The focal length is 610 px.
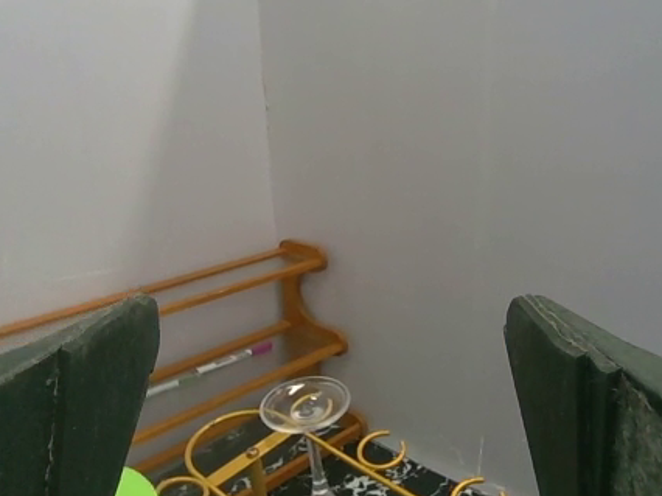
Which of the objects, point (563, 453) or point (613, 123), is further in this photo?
point (613, 123)

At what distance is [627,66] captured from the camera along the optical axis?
0.616 meters

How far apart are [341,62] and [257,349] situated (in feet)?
1.503

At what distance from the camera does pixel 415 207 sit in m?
0.845

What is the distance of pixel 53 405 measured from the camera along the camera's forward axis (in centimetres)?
9.9

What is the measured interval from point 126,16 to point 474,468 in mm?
784

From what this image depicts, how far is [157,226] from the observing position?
886mm

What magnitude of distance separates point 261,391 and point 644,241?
0.601 m

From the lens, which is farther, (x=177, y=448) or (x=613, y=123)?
(x=177, y=448)

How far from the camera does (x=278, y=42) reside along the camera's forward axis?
93.1 cm

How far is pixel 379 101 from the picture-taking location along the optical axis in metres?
0.838

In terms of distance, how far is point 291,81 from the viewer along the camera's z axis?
3.069 ft

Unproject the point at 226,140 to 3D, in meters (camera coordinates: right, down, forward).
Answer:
(-0.159, -0.164, 0.942)

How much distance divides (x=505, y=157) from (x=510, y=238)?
102mm

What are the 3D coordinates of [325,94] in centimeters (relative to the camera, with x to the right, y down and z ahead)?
(-0.7, -22.7, 89.8)

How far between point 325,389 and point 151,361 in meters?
0.350

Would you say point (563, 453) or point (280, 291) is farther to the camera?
point (280, 291)

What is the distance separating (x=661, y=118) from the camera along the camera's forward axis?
60.7 cm

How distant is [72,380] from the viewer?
105 millimetres

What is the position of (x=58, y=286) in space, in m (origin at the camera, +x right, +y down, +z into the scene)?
(-0.349, 0.049, 0.803)

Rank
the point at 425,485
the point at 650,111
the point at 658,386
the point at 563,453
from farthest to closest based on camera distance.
1. the point at 425,485
2. the point at 650,111
3. the point at 563,453
4. the point at 658,386

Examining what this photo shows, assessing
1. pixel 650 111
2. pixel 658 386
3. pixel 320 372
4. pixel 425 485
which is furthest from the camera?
pixel 320 372

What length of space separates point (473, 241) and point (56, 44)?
0.572m
